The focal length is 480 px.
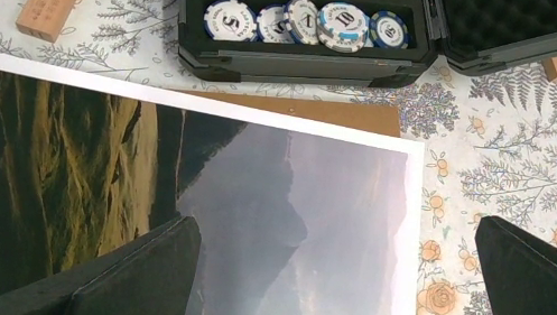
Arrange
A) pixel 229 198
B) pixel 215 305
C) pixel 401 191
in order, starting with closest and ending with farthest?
pixel 215 305 → pixel 229 198 → pixel 401 191

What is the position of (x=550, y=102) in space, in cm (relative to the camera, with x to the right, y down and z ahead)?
(28.2, -5.7, 46.5)

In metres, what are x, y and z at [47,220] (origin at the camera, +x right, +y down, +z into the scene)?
(-0.156, 0.043, 0.353)

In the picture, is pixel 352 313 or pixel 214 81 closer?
pixel 352 313

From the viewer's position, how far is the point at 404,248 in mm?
388

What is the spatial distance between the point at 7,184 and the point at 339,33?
0.850 feet

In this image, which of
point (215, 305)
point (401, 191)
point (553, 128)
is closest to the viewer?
point (215, 305)

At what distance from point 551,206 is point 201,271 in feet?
1.07

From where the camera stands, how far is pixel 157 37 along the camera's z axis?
0.41 meters

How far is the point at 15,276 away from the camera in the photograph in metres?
0.34

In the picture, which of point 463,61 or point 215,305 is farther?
point 463,61

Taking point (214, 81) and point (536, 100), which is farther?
point (536, 100)

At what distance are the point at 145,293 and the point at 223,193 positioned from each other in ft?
0.88

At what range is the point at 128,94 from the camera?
39.0 centimetres

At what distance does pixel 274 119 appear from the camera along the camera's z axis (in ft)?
1.32

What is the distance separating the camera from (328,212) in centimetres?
38.7

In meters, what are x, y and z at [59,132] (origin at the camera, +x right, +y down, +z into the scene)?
(-0.155, -0.018, 0.372)

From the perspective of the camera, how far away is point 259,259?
0.37m

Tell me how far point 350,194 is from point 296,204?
0.152 ft

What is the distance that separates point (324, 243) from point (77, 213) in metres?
0.18

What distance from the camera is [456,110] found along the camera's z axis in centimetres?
44.2

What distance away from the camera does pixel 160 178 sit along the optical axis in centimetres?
37.4
